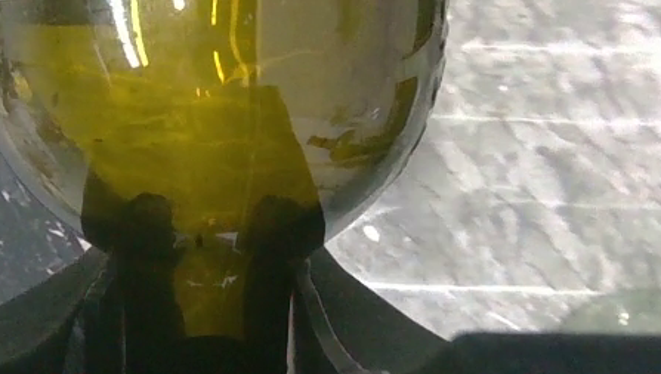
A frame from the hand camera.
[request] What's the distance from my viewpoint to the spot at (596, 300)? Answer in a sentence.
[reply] Its depth is about 295 mm.
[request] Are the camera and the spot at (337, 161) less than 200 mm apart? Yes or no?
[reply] yes
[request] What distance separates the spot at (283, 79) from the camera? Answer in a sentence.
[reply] The camera is 95 mm from the spot at (283, 79).
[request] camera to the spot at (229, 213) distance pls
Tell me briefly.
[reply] Looks like 100 mm.
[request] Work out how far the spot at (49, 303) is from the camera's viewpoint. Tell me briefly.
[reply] 86 mm or so.
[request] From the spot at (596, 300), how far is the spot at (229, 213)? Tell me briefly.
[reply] Looks like 237 mm.
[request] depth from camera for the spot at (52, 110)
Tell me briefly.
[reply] Around 94 mm.
